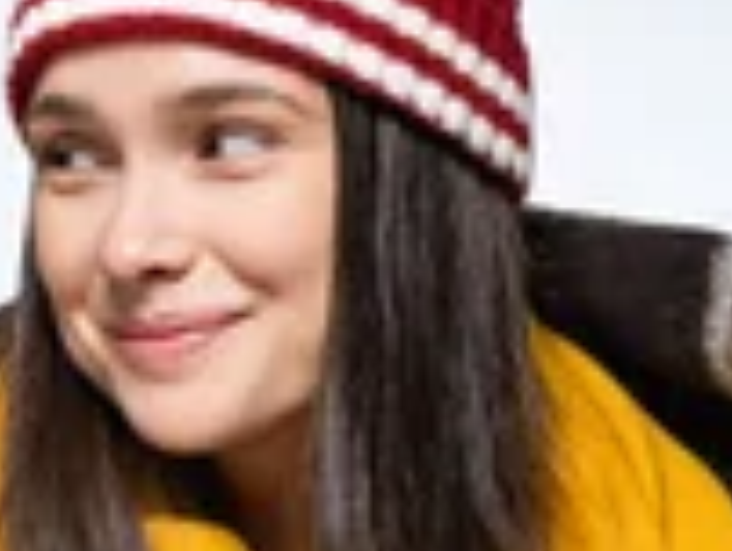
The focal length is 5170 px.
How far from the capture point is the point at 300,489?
1713mm

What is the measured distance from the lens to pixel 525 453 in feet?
5.52

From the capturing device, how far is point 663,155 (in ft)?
15.5

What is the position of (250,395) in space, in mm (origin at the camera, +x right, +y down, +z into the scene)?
(-37, 38, 1649)

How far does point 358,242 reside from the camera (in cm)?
166

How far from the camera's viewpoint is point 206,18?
162 cm

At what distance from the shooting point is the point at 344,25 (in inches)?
64.2

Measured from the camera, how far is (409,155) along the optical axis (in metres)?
1.65

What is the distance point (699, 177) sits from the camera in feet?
15.5

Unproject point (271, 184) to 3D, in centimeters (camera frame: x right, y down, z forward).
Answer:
(-3, -3, 164)

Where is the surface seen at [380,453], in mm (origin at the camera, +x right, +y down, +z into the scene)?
(5, 57, 1662)

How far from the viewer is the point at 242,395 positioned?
1.65 m

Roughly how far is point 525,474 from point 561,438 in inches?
1.1

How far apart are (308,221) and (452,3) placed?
87 millimetres
